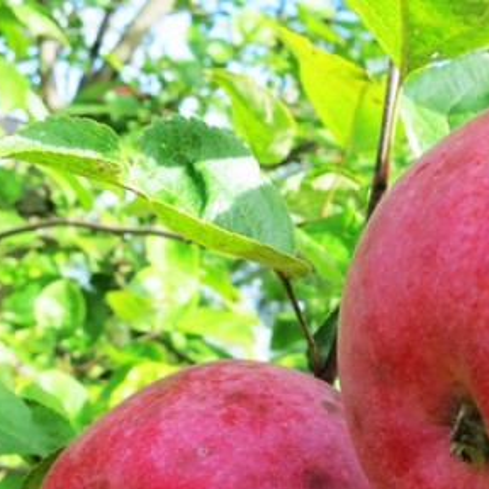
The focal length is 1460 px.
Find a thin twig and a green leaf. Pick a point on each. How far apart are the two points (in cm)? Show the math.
Thin twig: pixel (374, 189), depth ≈ 27.6 cm
Green leaf: pixel (484, 85), depth ≈ 30.4 cm
Difference in the image plane ≈ 3.4 cm
Depth difference = 30.4 - 27.6 = 2.8 cm
Total distance = √(difference in the image plane² + depth difference²) = √(3.4² + 2.8²) = 4.4 cm
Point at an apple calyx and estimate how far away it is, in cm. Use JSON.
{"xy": [471, 435], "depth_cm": 20.9}
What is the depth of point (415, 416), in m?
0.215
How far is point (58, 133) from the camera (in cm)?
23.7
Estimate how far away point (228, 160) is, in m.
0.271
